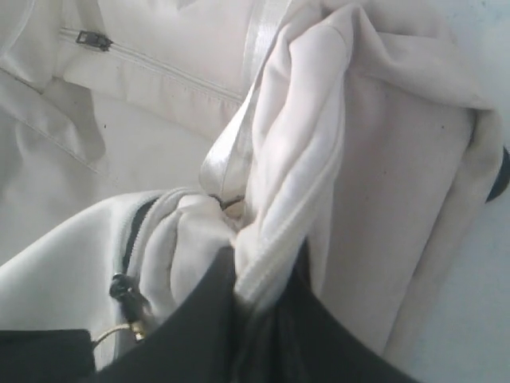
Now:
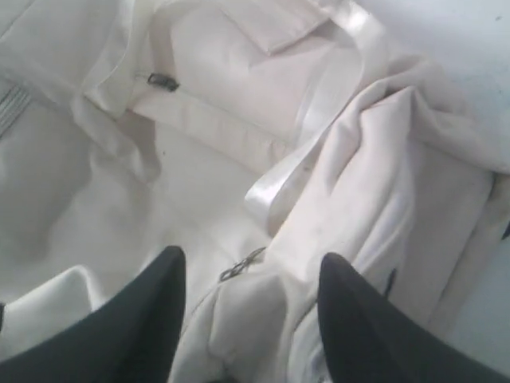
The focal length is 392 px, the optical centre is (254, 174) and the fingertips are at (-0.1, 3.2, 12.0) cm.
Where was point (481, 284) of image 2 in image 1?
[463, 256]
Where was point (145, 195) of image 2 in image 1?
[87, 178]
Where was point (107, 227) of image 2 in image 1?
[45, 219]
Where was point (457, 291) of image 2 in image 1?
[434, 267]
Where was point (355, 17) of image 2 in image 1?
out of view
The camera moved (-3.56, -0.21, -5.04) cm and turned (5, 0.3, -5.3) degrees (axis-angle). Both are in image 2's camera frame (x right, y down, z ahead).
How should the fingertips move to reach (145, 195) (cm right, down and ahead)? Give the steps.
Match in image 1: (87, 178)
Lens distortion: small
With the camera's turn undone = (87, 178) rotated by (-5, -0.3, 5.3) degrees = (83, 197)
Parallax in x = 83 - 145 = -62 px
Pixels from centre = 83 - 254 = -171 px
Depth = (focal length * move right - pixels from centre * move ahead) / parallax = (392 * (-3.56) - (-171) * (-5.04)) / (-62) = (-1395.52 - 861.84) / (-62) = -2257.36 / (-62) = 36.4 cm
Right of the camera = (x - centre x) * depth / focal length = (145 - 254) * 36.4 / 392 = -10.1 cm
Down from the camera = (y - centre y) * depth / focal length = (195 - 174) * 36.4 / 392 = 1.9 cm
From the fingertips = (right, down, depth) - fingertips = (-10.1, 1.9, 36.4) - (-0.1, 3.2, 12.0) = (-10.0, -1.3, 24.4) cm
Between the fingers? no
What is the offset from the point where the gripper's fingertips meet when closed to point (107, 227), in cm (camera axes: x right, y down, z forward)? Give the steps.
Match in image 1: (45, 219)
Lens distortion: small
With the camera's turn undone = (45, 219) rotated by (-5, -0.3, 5.3) degrees = (35, 234)
Parallax in x = 35 - 107 = -72 px
Pixels from centre = 35 - 254 = -219 px
Depth = (focal length * move right - pixels from centre * move ahead) / parallax = (392 * (-3.56) - (-219) * (-5.04)) / (-72) = (-1395.52 - 1103.76) / (-72) = -2499.28 / (-72) = 34.7 cm
Right of the camera = (x - centre x) * depth / focal length = (107 - 254) * 34.7 / 392 = -13.0 cm
Down from the camera = (y - centre y) * depth / focal length = (227 - 174) * 34.7 / 392 = 4.7 cm
From the fingertips = (right, down, depth) - fingertips = (-13.0, 4.7, 34.7) - (-0.1, 3.2, 12.0) = (-12.9, 1.5, 22.7) cm
Between the fingers? no
